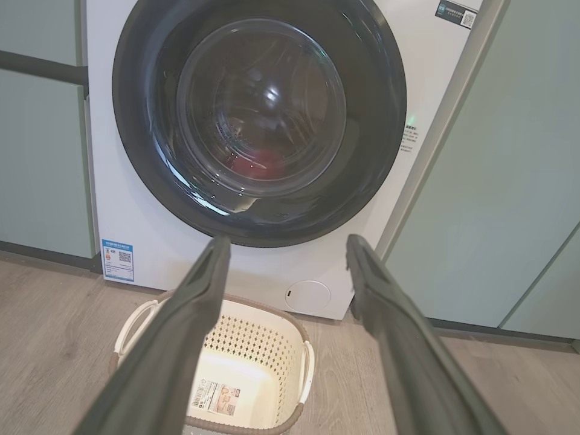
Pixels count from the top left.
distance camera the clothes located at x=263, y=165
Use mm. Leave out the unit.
587
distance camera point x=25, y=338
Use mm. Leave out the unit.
595
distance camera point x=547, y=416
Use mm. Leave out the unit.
692
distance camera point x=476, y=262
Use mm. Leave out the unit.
695
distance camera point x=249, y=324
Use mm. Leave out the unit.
613
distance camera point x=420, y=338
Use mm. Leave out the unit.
65
